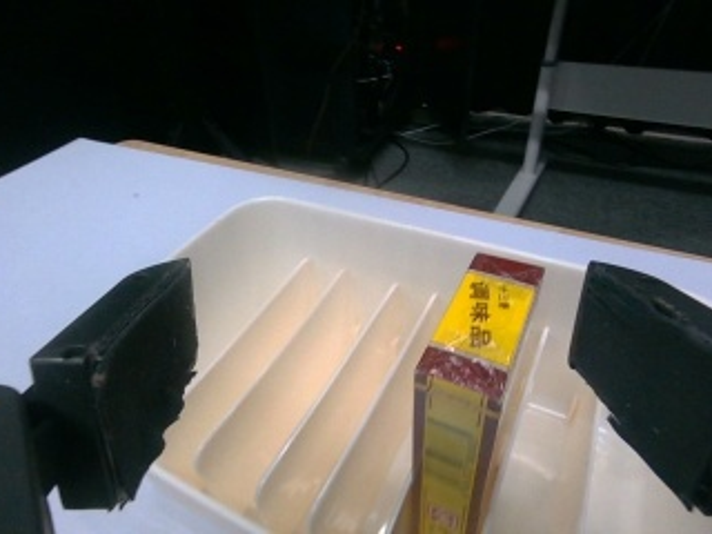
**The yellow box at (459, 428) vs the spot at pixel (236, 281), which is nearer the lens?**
The yellow box at (459, 428).

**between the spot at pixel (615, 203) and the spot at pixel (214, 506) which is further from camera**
The spot at pixel (615, 203).

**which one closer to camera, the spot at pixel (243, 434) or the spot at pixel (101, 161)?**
The spot at pixel (243, 434).

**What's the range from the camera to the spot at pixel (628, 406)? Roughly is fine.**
3 in.

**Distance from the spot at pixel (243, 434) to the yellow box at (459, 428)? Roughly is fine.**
4 in.

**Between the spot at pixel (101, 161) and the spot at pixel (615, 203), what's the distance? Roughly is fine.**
62 in.

